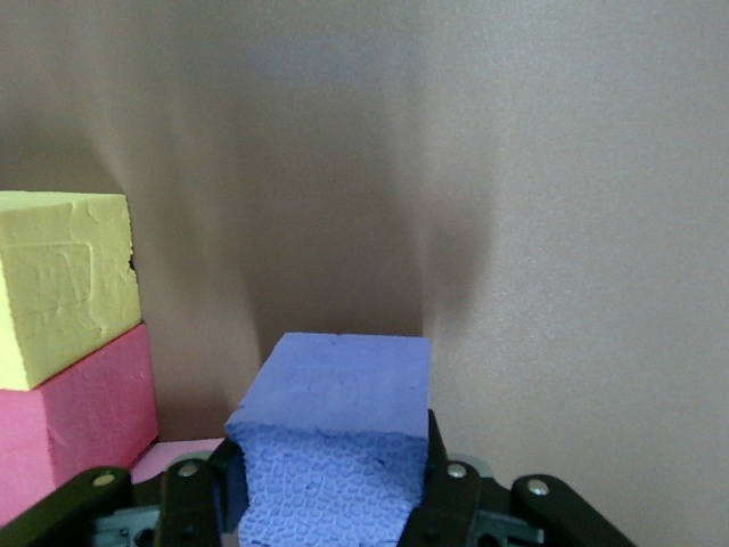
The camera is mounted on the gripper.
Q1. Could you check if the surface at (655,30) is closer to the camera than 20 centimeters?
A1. yes

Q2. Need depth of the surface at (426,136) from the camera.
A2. around 16.3 centimeters

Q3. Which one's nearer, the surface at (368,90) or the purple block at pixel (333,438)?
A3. the purple block at pixel (333,438)

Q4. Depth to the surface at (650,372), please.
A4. around 17.5 centimeters

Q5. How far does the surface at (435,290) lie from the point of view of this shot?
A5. around 17.8 centimeters

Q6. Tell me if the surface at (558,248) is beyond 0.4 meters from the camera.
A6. no

